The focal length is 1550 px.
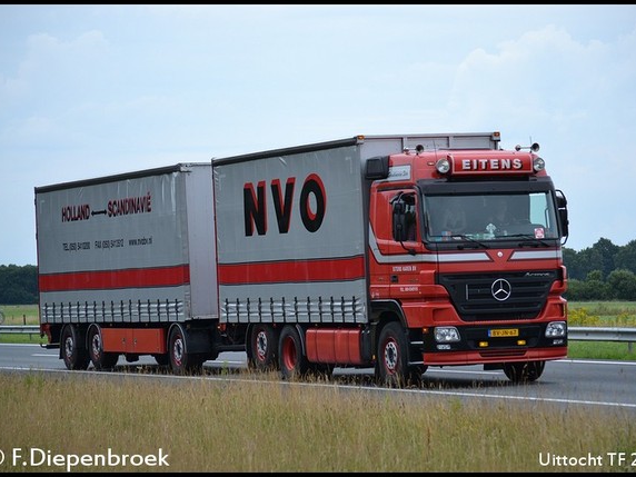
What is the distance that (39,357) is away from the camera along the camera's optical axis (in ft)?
132

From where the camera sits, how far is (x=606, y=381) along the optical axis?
73.5 ft

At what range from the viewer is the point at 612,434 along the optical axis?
43.4ft

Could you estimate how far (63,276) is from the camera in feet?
111

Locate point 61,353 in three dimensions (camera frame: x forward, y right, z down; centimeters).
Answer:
(3355, -554, 247)

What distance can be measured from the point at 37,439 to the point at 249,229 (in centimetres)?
1147

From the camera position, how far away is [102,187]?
3200 centimetres

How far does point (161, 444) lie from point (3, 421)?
10.8 feet

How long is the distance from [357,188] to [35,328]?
29.4 metres

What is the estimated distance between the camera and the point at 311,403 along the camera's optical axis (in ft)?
57.5

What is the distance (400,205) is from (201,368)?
8.23 metres

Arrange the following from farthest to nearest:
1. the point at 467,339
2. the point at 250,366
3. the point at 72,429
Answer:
the point at 250,366
the point at 467,339
the point at 72,429

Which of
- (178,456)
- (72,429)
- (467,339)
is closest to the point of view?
(178,456)

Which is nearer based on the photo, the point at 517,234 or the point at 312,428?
the point at 312,428

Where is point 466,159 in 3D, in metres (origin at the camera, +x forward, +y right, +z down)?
(22.07, 2.11, -1.12)

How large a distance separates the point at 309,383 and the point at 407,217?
10.9 feet

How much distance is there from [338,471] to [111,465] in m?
2.16

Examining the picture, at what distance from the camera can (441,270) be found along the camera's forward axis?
71.3 feet

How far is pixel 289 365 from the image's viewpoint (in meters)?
25.5

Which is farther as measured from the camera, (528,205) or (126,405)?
(528,205)

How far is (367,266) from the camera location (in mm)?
23025

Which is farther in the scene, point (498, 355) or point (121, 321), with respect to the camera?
point (121, 321)

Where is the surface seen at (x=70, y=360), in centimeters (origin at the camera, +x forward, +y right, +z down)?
(3308, -527, 260)
